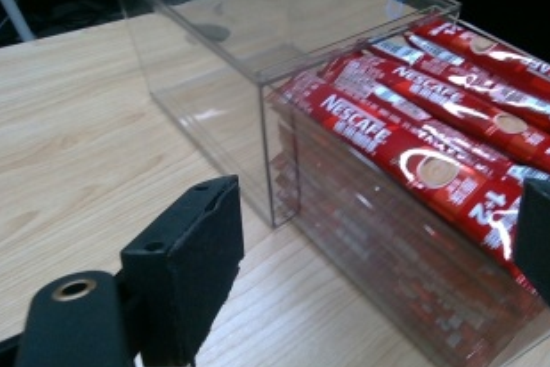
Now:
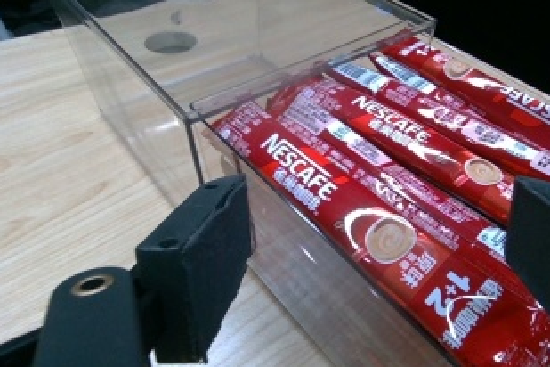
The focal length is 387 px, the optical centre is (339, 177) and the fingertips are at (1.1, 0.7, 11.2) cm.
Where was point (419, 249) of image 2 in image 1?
[462, 176]
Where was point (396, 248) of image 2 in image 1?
[443, 176]
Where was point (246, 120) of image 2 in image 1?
[305, 85]
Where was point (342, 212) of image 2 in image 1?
[397, 151]
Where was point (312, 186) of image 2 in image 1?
[369, 133]
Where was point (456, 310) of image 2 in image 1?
[494, 221]
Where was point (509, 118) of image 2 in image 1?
[530, 85]
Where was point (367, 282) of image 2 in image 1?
[419, 204]
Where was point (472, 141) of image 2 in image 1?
[499, 101]
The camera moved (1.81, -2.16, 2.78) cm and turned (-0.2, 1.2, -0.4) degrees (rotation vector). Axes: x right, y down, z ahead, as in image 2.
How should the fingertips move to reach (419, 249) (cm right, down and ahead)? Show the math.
Match in image 1: (462, 176)
Lens distortion: small
Corrected for the turn = (462, 176) rotated by (0.2, -1.2, 0.4) degrees = (453, 175)
Disparity in y = 175 − 249 = -74 px
Pixels from centre = 175 − 177 = -2 px
Depth = (focal length × move down − pixels from centre × move ahead) / disparity = (387 × (-2.16) − (-2) × 2.78) / (-74) = (-835.92 − (-5.56)) / (-74) = -830.36 / (-74) = 11.2 cm
Right of the camera = (x − centre x) × depth / focal length = (419 − 339) × 11.2 / 387 = 2.3 cm
Down from the camera = (y − centre y) × depth / focal length = (249 − 177) × 11.2 / 387 = 2.1 cm
Offset = (right, down, depth) − fingertips = (2.3, 2.1, 11.2) − (1.1, 0.7, 11.2) = (1.2, 1.4, 0.0) cm
Is that point where the fingertips would close? maybe
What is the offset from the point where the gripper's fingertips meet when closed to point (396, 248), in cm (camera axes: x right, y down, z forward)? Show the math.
Match in image 1: (443, 176)
Lens distortion: small
Corrected for the turn = (443, 176) rotated by (0.2, -1.2, 0.4) degrees = (434, 175)
Disparity in y = 175 − 248 = -73 px
Pixels from centre = 175 − 177 = -2 px
Depth = (focal length × move down − pixels from centre × move ahead) / disparity = (387 × (-2.16) − (-2) × 2.78) / (-73) = (-835.92 − (-5.56)) / (-73) = -830.36 / (-73) = 11.4 cm
Right of the camera = (x − centre x) × depth / focal length = (396 − 339) × 11.4 / 387 = 1.7 cm
Down from the camera = (y − centre y) × depth / focal length = (248 − 177) × 11.4 / 387 = 2.1 cm
Offset = (right, down, depth) − fingertips = (1.7, 2.1, 11.4) − (1.1, 0.7, 11.2) = (0.6, 1.4, 0.2) cm
Is that point where the fingertips would close? maybe
